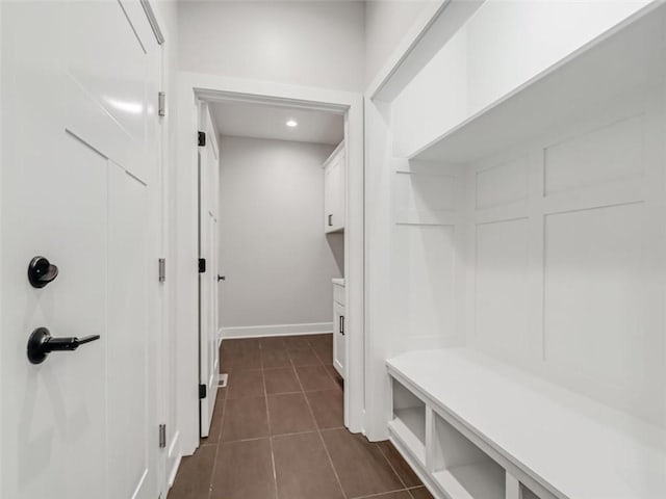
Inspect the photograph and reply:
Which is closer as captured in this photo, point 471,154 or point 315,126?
point 471,154

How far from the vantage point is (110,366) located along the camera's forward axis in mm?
993

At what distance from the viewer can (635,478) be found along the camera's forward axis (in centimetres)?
88

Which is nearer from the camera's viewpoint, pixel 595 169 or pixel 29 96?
pixel 29 96

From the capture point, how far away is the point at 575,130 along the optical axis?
1436mm

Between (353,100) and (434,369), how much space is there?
161 cm

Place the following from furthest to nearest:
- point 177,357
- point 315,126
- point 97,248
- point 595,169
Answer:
1. point 315,126
2. point 177,357
3. point 595,169
4. point 97,248

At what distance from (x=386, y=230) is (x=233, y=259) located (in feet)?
9.29

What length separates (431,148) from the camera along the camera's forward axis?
180 cm

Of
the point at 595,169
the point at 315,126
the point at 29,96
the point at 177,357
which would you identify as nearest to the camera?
the point at 29,96

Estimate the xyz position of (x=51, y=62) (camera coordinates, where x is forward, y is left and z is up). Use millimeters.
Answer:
(684, 585, 388)

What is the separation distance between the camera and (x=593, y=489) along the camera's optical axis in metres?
0.85

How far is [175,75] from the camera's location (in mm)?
1731

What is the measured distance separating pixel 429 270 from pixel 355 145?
35.2 inches

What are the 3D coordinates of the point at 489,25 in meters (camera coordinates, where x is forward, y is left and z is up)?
(1.79, -0.85, 1.22)

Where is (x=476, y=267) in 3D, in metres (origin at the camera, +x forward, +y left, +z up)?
(2.04, -0.89, -0.11)

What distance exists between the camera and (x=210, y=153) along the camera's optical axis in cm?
227

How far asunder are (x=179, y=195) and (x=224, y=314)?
8.90 feet

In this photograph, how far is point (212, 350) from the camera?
238 cm

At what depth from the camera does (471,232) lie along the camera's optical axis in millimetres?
2064

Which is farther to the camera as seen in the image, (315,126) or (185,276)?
(315,126)

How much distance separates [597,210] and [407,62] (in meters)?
1.06

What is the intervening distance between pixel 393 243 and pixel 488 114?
0.84 meters
